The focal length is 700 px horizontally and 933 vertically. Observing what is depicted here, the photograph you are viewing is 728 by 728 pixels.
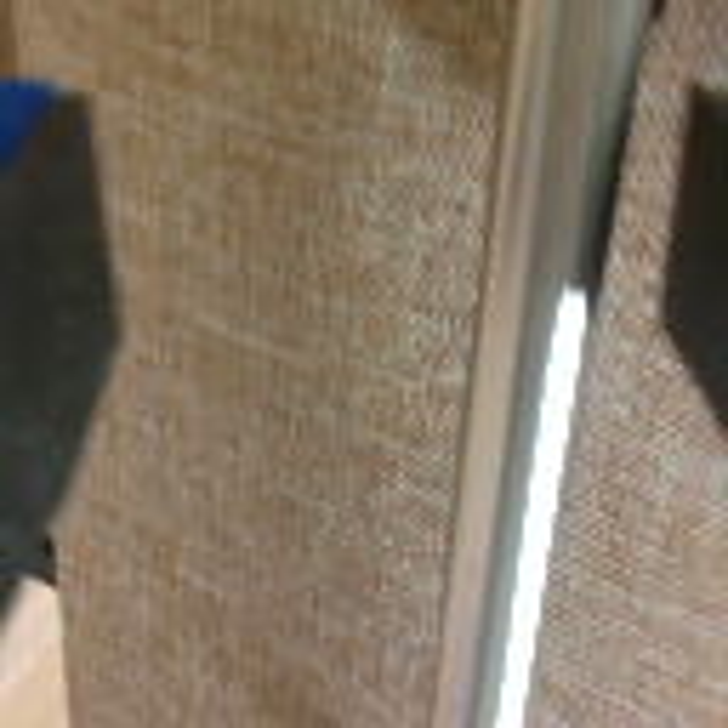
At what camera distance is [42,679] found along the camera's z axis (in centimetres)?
52.6
